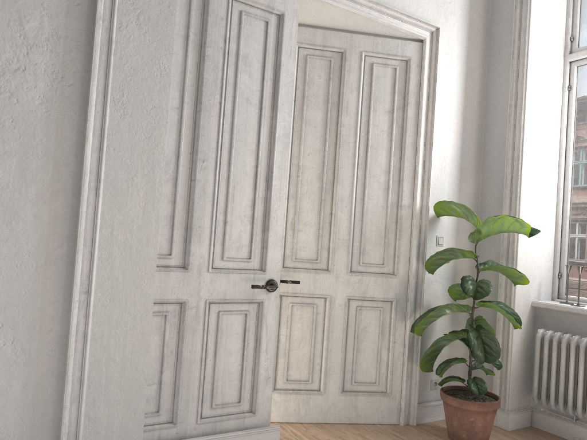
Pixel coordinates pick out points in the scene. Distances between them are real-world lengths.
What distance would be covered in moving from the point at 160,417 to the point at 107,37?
202 cm

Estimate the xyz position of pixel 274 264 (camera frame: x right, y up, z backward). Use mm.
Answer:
(-114, -246, -3123)

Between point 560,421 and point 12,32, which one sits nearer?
point 12,32

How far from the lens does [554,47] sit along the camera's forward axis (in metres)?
3.99

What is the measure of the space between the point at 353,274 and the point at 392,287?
30 cm

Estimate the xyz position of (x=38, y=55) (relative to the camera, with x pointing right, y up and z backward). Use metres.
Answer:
(-1.21, 0.80, -2.41)

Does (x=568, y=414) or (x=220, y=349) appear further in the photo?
(x=568, y=414)

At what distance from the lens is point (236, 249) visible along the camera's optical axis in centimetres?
301

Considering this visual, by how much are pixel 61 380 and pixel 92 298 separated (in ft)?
1.36

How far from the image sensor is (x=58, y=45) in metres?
2.46

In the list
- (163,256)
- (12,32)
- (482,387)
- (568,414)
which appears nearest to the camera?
(12,32)

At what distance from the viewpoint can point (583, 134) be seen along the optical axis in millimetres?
3931

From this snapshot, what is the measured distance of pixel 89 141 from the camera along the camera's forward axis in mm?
2504

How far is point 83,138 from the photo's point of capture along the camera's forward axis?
2520mm

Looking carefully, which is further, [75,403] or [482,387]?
[482,387]

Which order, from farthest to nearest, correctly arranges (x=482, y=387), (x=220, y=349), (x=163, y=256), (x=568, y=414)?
1. (x=568, y=414)
2. (x=482, y=387)
3. (x=220, y=349)
4. (x=163, y=256)

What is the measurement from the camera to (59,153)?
246 cm

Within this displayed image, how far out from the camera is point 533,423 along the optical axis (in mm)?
3824

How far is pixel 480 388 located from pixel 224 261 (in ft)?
6.10

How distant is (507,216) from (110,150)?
7.99 feet

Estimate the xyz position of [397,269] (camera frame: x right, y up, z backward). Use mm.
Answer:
(754, -328, -3684)

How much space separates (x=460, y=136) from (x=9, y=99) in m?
3.08

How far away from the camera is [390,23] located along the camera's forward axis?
140 inches
